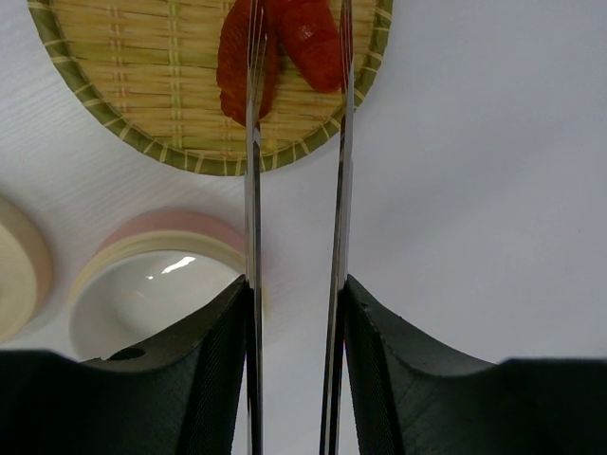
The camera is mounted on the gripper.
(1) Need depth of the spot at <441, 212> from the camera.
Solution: approximately 28.9 cm
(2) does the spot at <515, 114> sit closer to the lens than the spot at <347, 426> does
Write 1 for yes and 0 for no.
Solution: 1
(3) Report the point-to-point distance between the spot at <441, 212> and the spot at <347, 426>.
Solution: approximately 23.4 cm
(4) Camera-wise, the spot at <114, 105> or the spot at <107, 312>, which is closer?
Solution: the spot at <114, 105>
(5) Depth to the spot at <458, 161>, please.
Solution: approximately 27.4 cm
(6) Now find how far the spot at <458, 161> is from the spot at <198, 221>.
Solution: approximately 19.0 cm
